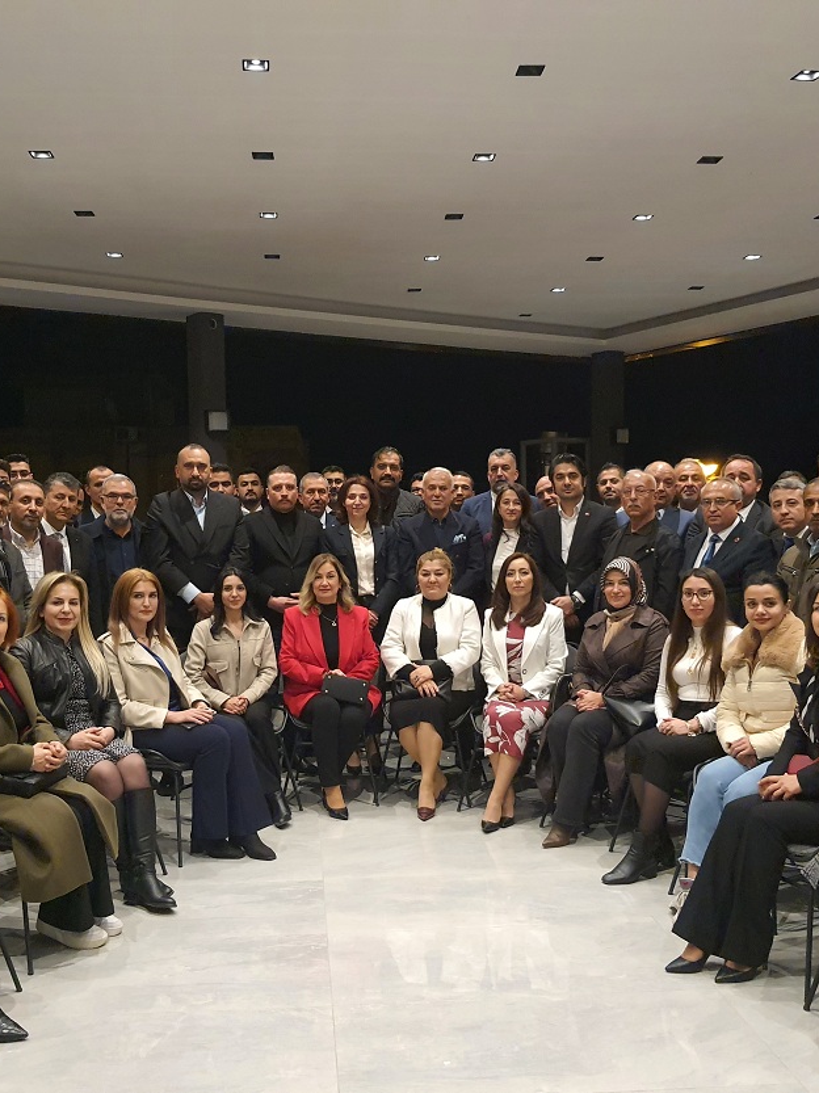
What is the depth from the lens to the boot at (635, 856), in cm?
445.3
